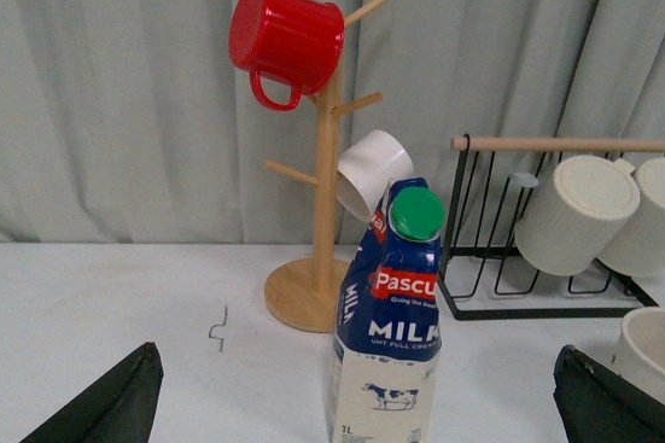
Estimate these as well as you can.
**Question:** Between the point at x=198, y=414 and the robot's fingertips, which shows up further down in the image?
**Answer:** the point at x=198, y=414

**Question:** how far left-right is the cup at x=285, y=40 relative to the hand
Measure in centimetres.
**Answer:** left by 2 centimetres

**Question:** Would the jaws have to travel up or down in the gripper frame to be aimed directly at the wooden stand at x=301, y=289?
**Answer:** down

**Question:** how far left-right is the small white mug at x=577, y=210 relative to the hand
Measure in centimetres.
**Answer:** right by 23 centimetres

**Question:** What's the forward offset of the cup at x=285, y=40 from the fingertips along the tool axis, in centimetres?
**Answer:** 30 centimetres

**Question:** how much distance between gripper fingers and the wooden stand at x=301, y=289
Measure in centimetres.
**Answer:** 43 centimetres

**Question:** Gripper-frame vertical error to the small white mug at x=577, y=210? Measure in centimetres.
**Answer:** down by 11 centimetres

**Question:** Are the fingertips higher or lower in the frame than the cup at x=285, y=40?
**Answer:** lower

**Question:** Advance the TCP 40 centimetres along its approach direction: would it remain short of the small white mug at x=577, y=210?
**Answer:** nope

